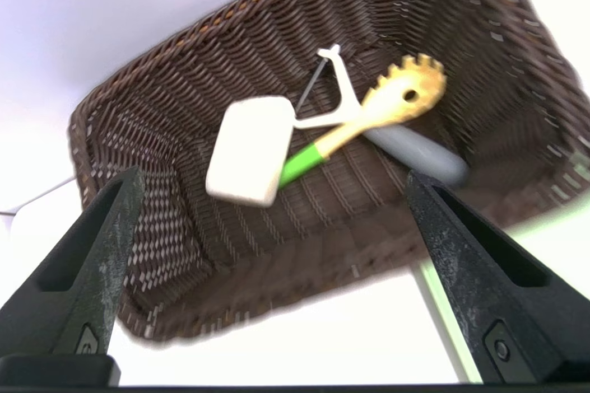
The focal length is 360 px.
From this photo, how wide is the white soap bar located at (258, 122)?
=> around 0.062 m
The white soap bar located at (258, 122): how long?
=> around 0.093 m
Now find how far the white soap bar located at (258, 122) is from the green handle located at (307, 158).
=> around 0.052 m
